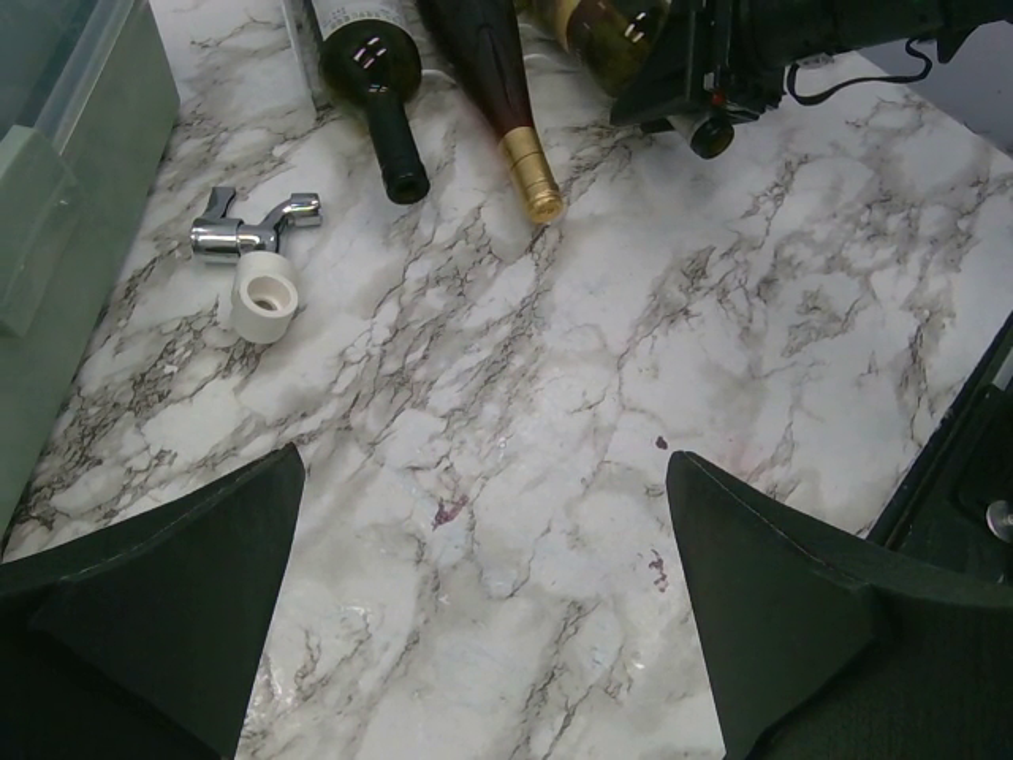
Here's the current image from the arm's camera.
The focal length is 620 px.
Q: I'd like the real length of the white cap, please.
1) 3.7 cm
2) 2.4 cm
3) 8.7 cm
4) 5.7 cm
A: 4)
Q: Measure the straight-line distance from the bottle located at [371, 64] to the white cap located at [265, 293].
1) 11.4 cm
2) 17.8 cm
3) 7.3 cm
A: 2)
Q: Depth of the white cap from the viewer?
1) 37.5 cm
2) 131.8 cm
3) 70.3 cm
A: 1)
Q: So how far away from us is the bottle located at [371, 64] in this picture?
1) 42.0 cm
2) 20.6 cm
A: 1)
